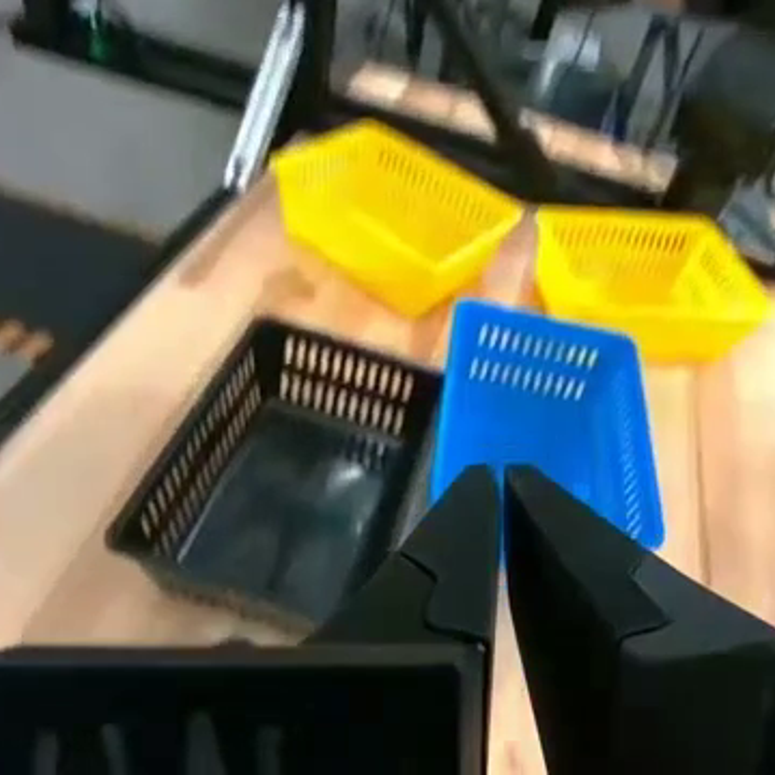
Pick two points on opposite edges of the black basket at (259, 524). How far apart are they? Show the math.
Real span ≈ 14.9 cm
Edge pixels: (206, 601), (376, 355)
Span in the image = √((376 − 206)² + (601 − 355)²) = 299 px
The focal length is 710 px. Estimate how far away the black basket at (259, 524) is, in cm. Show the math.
Depth = focal length × real span ÷ span in the image = 710 × 14.9 ÷ 299 = 35.4 cm
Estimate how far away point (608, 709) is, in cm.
6.1
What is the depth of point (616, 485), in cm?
38.6
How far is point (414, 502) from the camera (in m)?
0.36
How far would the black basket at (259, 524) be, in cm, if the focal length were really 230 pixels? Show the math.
Depth = focal length × real span ÷ span in the image = 230 × 14.9 ÷ 299 = 11.5 cm
